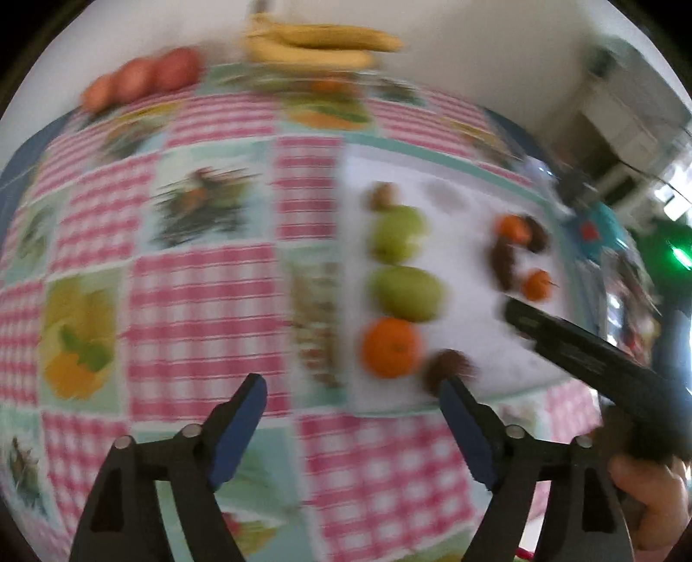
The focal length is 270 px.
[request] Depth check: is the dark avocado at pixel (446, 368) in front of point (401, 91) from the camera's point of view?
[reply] yes
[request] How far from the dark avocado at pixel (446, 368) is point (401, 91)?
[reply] 43.0 centimeters
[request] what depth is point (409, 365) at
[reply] 16.2 centimeters
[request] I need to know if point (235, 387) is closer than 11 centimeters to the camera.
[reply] no
